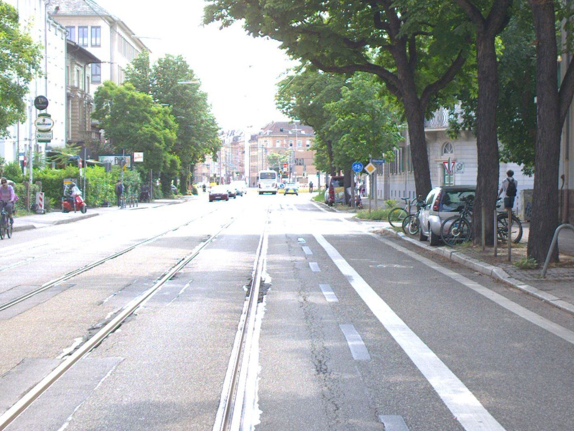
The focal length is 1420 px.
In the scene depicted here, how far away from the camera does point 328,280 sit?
71.1 feet

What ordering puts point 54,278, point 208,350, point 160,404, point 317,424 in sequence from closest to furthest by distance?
1. point 317,424
2. point 160,404
3. point 208,350
4. point 54,278

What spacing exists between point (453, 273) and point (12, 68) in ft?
85.1

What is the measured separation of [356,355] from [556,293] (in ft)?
26.0

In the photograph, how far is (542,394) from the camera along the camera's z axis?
1064 cm

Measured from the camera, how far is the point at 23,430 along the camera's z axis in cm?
883

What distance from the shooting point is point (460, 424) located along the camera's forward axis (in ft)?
30.2

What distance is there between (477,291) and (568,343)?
19.5 feet

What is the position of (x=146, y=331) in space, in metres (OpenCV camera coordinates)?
(-1.44, 1.18, 14.47)

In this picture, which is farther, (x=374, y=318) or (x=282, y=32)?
(x=282, y=32)

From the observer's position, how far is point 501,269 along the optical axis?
77.8 feet

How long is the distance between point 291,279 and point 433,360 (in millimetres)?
9750

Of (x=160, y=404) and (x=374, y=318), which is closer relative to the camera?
(x=160, y=404)

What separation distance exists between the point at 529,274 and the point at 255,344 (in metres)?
10.3

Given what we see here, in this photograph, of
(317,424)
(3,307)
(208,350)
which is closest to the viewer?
(317,424)

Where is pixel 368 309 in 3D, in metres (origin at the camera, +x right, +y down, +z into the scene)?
(0.98, 1.11, 16.98)

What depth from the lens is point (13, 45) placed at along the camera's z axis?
46.4 meters

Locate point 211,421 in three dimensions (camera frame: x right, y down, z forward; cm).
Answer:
(-48, 130, 905)

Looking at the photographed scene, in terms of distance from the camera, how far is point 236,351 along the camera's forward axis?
1280 centimetres

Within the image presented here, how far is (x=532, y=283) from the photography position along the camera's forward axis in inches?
836

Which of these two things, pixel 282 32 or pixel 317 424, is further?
pixel 282 32

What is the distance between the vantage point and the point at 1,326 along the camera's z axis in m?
14.7

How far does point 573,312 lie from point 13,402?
928 centimetres
